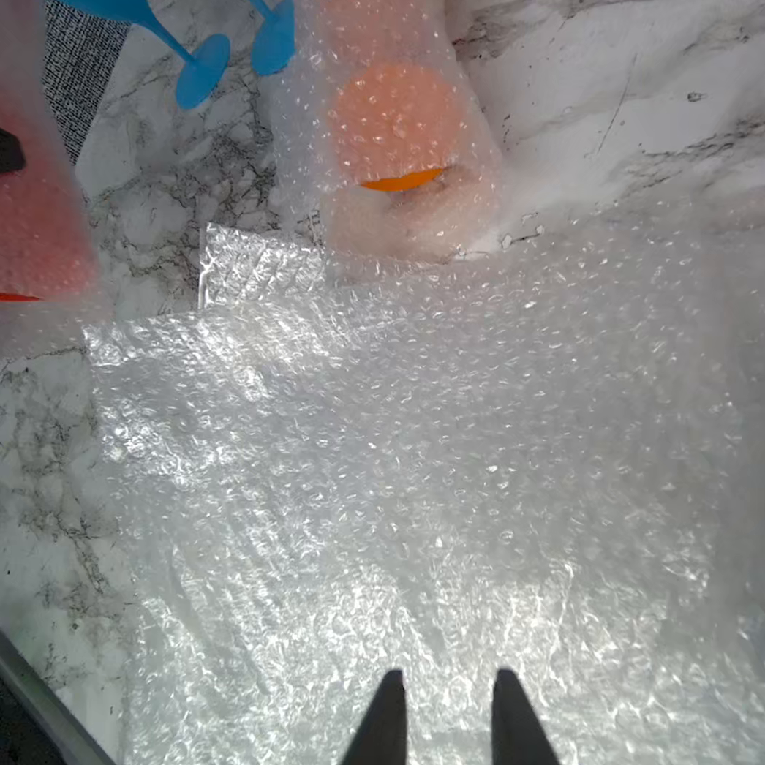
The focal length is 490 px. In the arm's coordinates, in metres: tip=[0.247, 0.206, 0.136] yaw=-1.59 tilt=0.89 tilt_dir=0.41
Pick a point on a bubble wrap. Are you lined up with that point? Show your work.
Bubble wrap: at (376, 113)
Spot straight below the gripper: (590, 647)
Gap right in the picture ≈ -0.070 m
Gap up in the picture ≈ 0.226 m
Picture right, in the arm's axes = (cos(yaw), sin(yaw)) = (cos(-1.59), sin(-1.59)) = (-0.019, -1.000)
Picture up, in the arm's axes = (-sin(yaw), cos(yaw)) = (1.000, -0.019)
Move = gap right × picture right + gap up × picture up = -0.070 × (-0.019, -1.000) + 0.226 × (1.000, -0.019) = (0.227, 0.066) m
New position = tip + move = (0.247, 0.206) + (0.227, 0.066) = (0.474, 0.272) m
Distance to move = √(0.227² + 0.066²) = 0.236 m
Lined up (within 0.02 m)? 0.236 ≥ 0.02, so no
